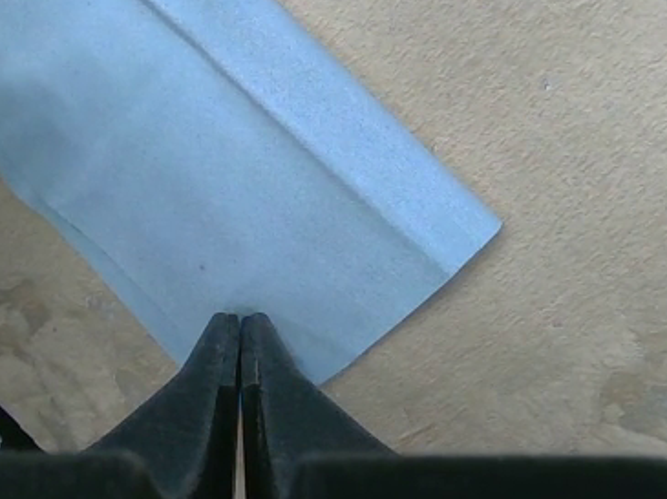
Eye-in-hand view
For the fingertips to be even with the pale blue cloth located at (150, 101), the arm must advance 3.7 cm.
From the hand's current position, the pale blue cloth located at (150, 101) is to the left.
